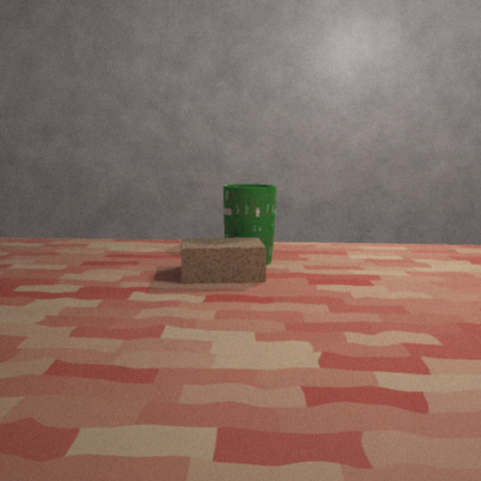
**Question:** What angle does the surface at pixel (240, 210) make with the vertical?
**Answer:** 1 degree

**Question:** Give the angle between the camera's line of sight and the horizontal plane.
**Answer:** 11 degrees

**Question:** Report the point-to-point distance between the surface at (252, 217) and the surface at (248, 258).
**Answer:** 3 in

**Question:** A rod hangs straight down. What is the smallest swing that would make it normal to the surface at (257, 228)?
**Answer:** 88 degrees

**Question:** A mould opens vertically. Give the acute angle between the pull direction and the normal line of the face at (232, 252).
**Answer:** 89 degrees

